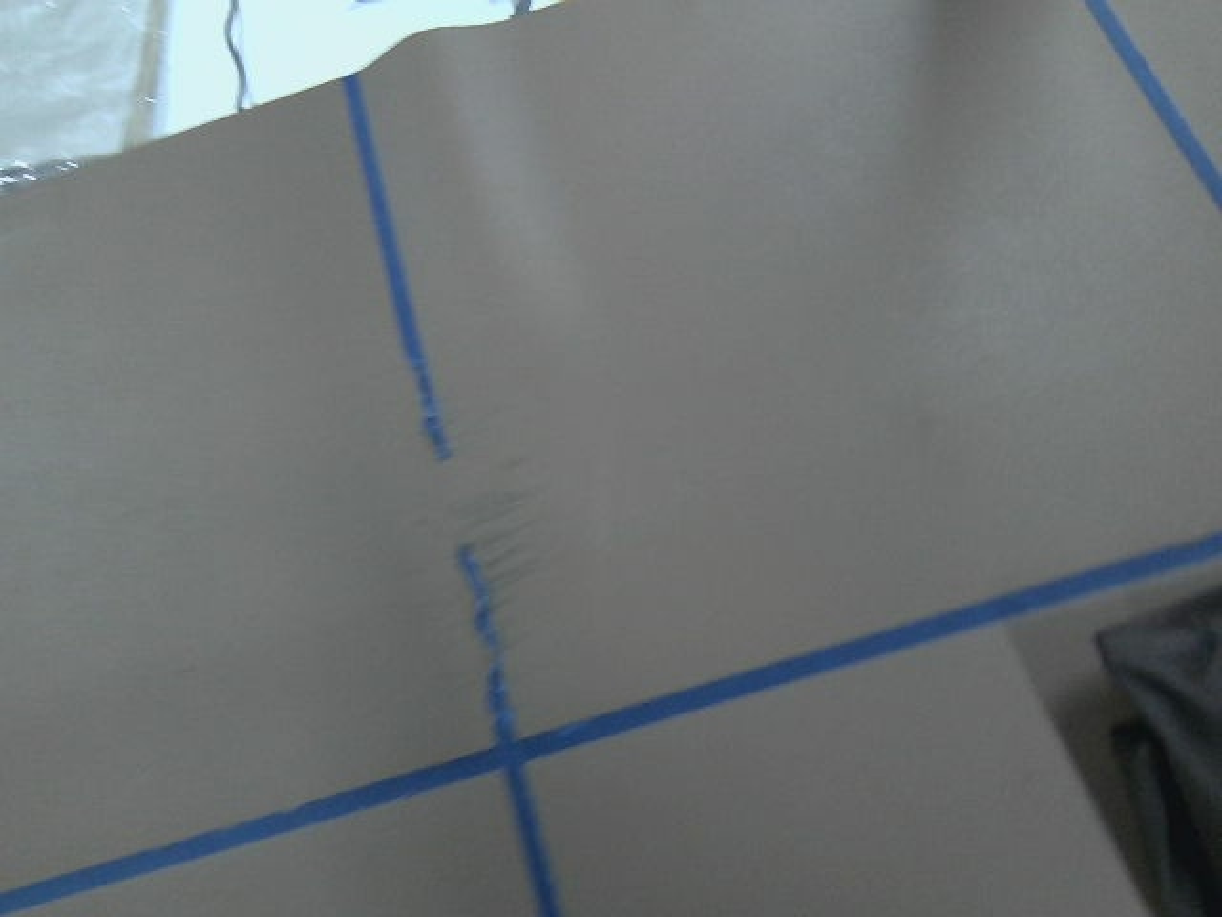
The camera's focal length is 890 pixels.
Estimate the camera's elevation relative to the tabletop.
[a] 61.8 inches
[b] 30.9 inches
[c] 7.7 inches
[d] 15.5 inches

[d] 15.5 inches

